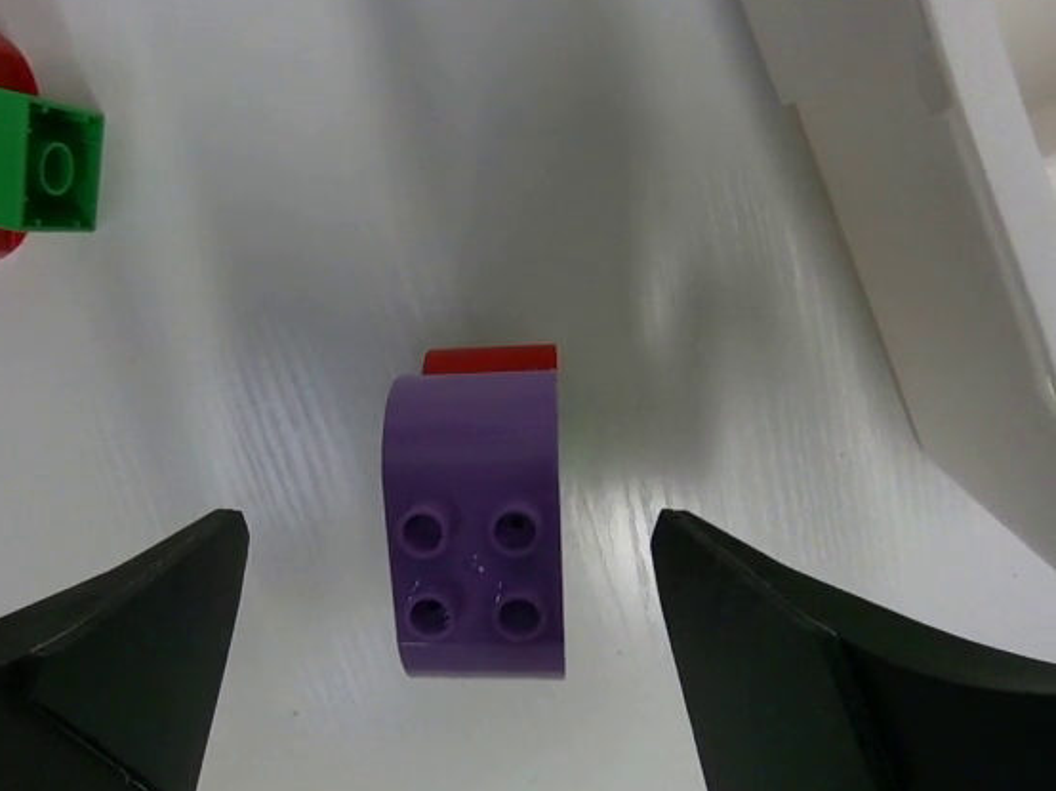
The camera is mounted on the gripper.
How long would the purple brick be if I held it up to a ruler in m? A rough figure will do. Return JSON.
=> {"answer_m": 0.07}
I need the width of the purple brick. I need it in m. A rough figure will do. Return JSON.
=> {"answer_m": 0.03}
